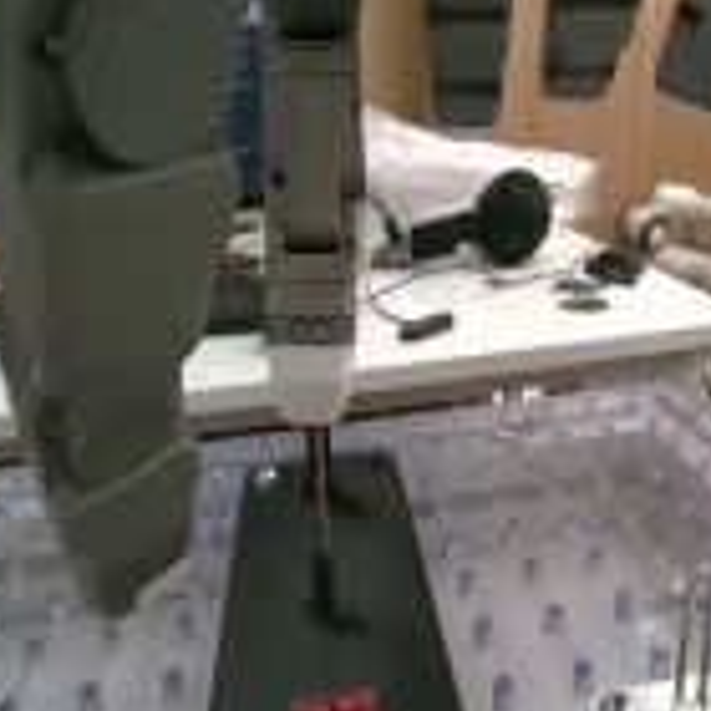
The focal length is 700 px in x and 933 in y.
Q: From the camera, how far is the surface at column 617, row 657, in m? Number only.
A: 0.207
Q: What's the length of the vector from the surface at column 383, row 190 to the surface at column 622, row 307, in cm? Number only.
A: 40.9
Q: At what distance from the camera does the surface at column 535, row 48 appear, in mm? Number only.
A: 2497
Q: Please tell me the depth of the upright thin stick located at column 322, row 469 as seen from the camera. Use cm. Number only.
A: 22.0
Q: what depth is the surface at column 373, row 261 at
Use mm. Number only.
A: 1043
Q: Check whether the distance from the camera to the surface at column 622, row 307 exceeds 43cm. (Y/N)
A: Y
